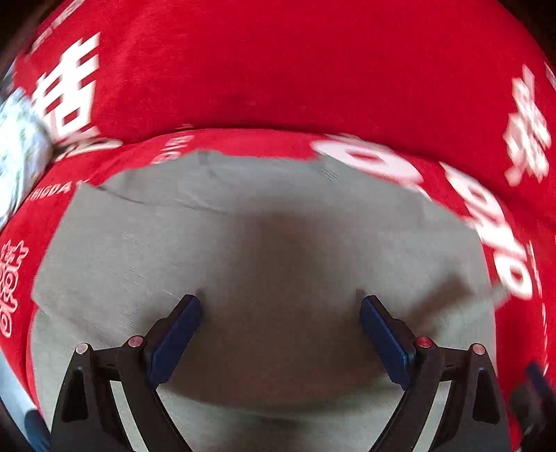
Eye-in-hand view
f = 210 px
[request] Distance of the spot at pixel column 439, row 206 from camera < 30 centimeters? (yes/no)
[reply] yes
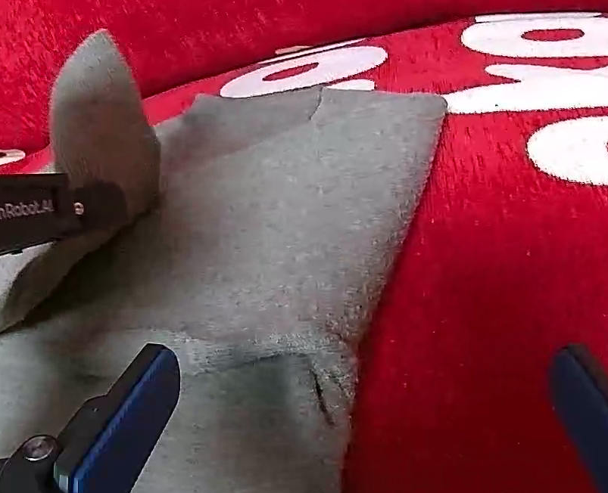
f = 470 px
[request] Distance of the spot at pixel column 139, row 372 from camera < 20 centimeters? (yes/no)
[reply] yes
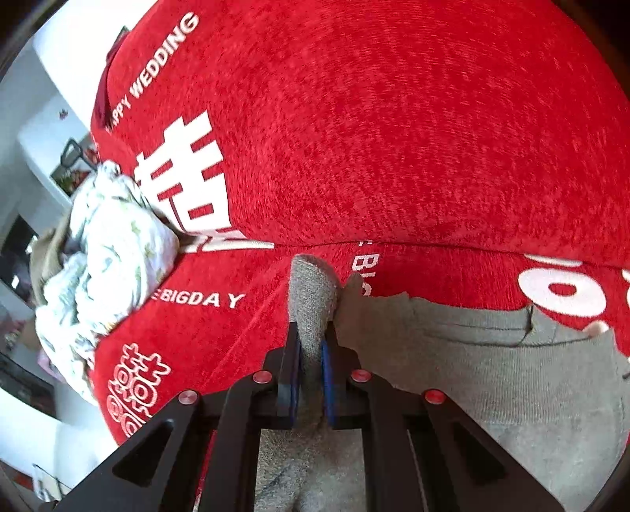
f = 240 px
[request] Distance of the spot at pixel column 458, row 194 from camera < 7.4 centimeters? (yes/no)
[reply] no
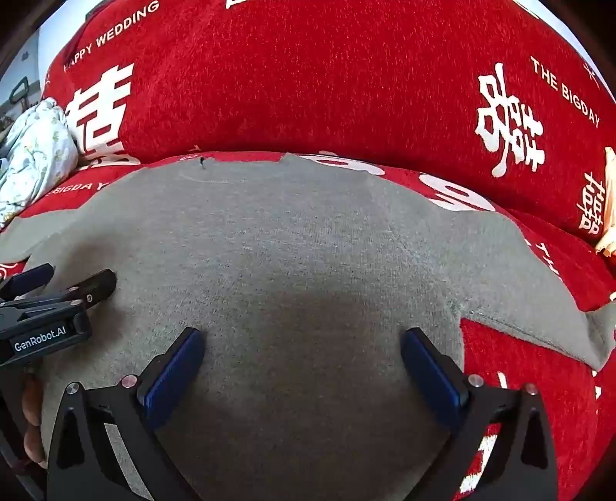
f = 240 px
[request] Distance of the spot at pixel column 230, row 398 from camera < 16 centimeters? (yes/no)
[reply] yes
